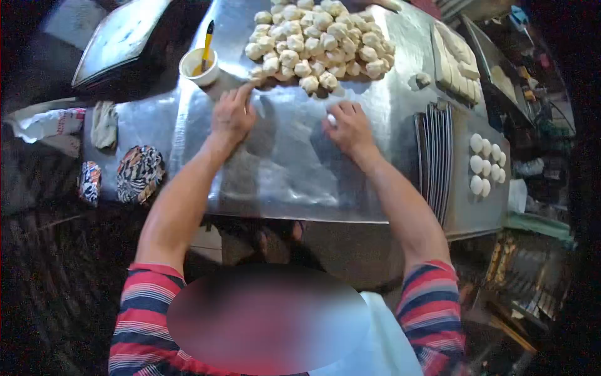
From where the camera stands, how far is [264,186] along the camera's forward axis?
0.451 m

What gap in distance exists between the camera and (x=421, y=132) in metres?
0.435

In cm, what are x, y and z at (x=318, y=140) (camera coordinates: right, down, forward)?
(7.0, -12.6, 45.1)

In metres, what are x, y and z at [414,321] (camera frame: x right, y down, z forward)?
(0.158, 0.163, 0.162)

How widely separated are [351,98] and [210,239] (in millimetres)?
1308

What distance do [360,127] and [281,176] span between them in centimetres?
21.4

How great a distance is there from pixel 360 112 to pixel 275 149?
21.9 cm

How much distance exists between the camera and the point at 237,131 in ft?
1.288

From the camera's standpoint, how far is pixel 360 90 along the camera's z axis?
17.79 inches

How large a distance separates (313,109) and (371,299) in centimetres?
41.7

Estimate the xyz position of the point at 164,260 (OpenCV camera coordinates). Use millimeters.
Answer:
(-191, 104, 236)

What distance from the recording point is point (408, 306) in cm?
19.8

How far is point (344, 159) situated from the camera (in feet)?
1.477

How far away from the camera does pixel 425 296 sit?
0.615 feet

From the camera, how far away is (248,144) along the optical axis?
0.448 metres

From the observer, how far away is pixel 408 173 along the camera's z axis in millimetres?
454
